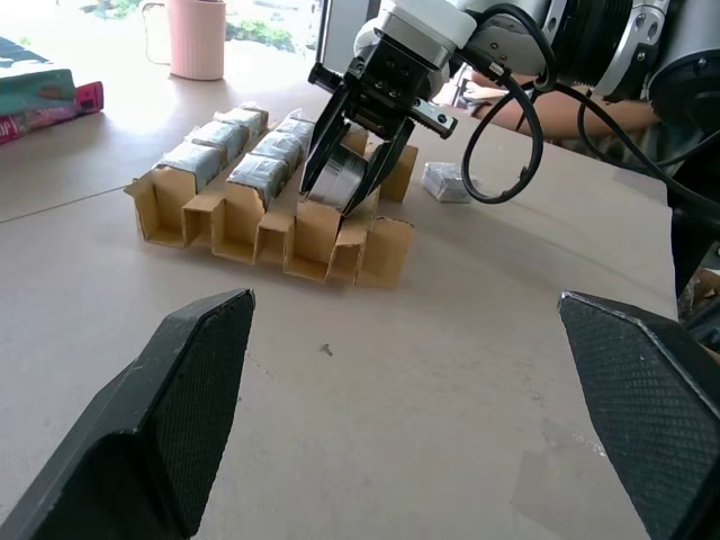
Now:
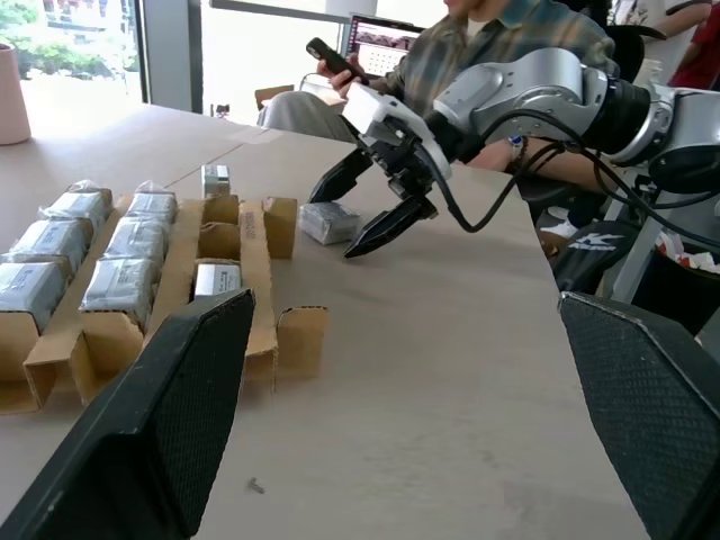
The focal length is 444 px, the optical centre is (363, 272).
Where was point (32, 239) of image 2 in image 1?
[205, 131]
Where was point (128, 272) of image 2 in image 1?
[266, 165]
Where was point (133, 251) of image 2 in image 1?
[273, 153]
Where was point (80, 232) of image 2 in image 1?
[239, 136]
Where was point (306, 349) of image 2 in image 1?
[393, 260]
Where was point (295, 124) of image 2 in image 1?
hidden
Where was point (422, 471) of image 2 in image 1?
[467, 384]
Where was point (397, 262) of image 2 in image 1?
[504, 229]
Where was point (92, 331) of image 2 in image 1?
[231, 200]
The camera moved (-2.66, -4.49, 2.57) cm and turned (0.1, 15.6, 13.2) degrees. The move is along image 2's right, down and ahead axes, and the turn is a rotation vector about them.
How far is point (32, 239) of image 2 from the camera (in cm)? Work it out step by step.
In image 1: (205, 131)
Lens distortion: too large to triangulate
Estimated depth ≈ 24.9 cm
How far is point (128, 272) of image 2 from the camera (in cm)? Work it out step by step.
In image 1: (266, 165)
Lens distortion: small
Corrected for the turn = (266, 165) rotated by (-0.1, -15.6, -13.2) degrees = (103, 196)
Shift in y = 196 - 272 = -76 px
Pixels from centre = 196 - 272 = -76 px
Depth = (focal length × move down - pixels from centre × move ahead) / shift = (444 × (-4.49) - (-76) × 2.57) / (-76) = (-1993.56 - (-195.32)) / (-76) = -1798.24 / (-76) = 23.7 cm
